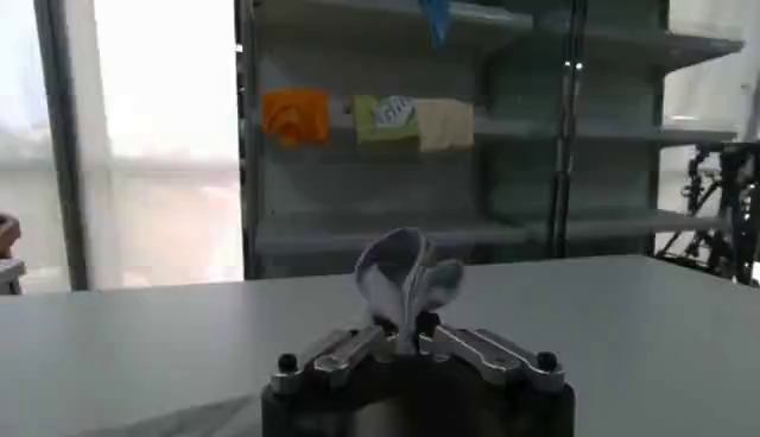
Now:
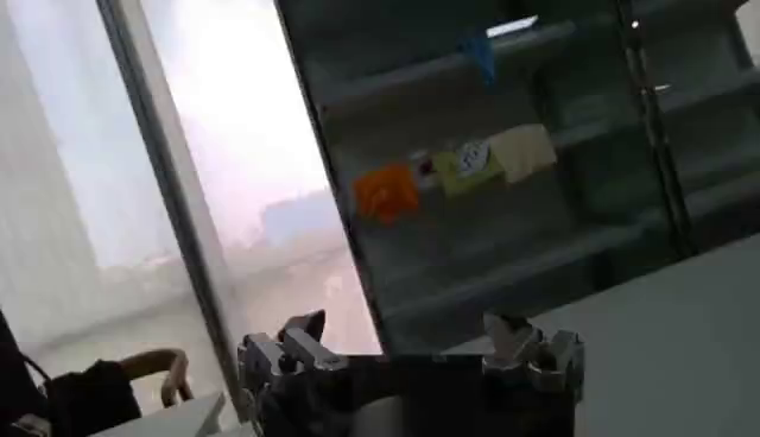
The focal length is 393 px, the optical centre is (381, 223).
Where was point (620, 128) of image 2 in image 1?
[537, 136]
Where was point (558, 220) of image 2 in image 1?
[460, 207]
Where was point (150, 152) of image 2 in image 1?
out of view
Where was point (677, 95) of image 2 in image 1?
[593, 126]
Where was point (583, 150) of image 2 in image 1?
[502, 148]
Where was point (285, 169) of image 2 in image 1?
[203, 62]
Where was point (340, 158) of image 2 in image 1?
[265, 71]
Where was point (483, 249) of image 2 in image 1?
[382, 213]
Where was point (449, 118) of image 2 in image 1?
[391, 72]
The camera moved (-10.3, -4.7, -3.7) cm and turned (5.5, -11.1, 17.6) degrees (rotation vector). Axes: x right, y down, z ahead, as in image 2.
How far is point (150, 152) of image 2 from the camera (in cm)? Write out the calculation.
In image 1: out of view, so can't triangulate
Depth ≈ 169.7 cm
